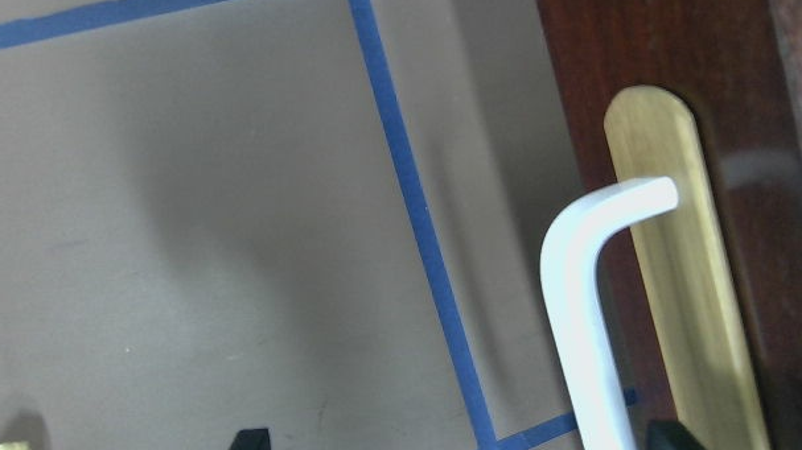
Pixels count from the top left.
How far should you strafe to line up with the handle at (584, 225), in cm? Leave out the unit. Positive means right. 2.8
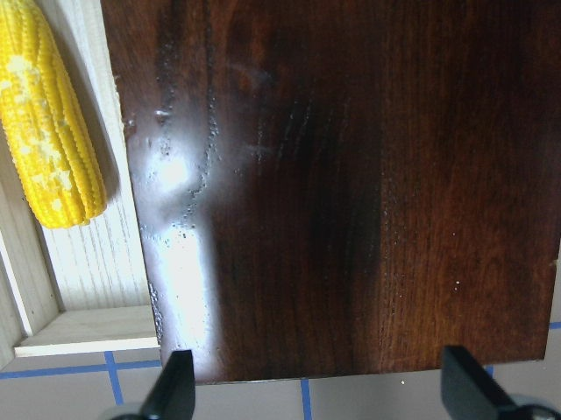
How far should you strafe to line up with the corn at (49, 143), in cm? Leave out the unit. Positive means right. -17.8
